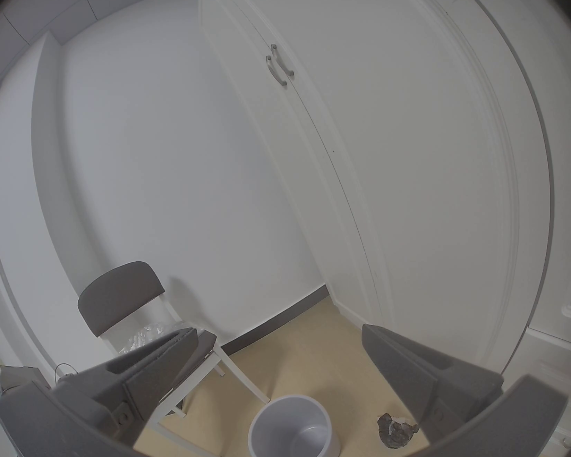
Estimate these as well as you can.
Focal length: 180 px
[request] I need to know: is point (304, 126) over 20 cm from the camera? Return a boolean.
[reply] True
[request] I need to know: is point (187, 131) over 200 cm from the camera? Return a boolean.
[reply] False
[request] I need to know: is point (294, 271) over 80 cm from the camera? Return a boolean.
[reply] True
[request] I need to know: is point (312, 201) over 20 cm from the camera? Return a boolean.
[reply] True
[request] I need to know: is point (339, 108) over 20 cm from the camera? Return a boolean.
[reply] True
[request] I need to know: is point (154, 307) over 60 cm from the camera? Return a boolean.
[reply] True
